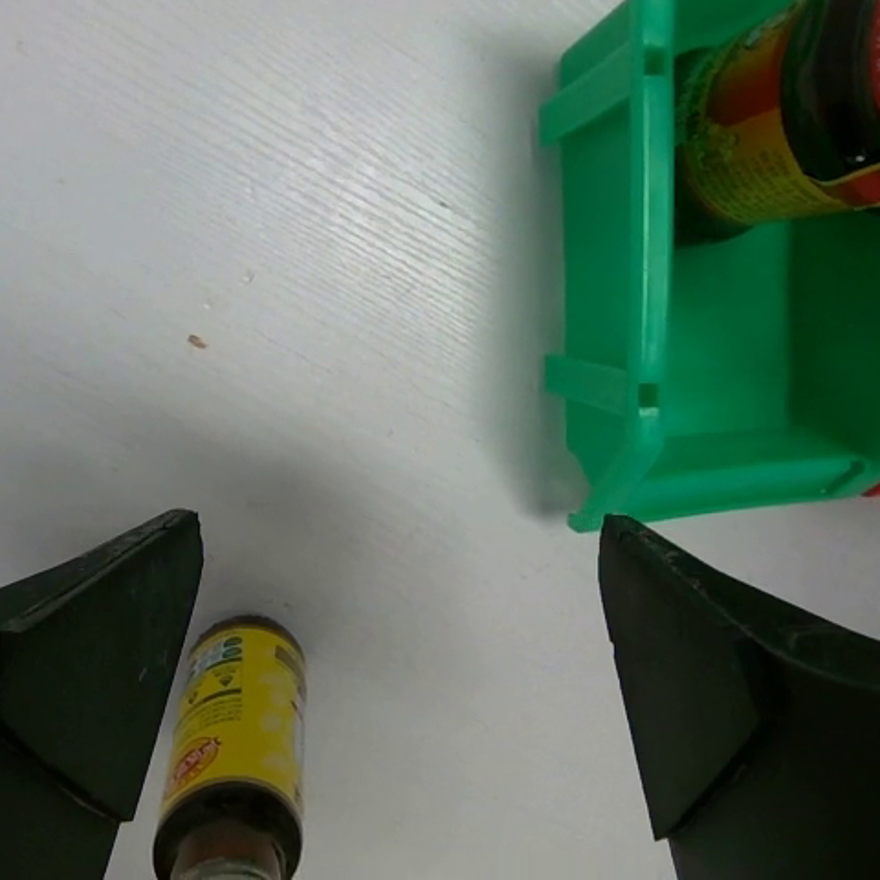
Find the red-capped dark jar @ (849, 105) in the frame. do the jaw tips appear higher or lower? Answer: lower
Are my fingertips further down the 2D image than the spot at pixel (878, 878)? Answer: no
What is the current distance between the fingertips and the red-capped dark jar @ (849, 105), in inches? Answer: 5.2 inches
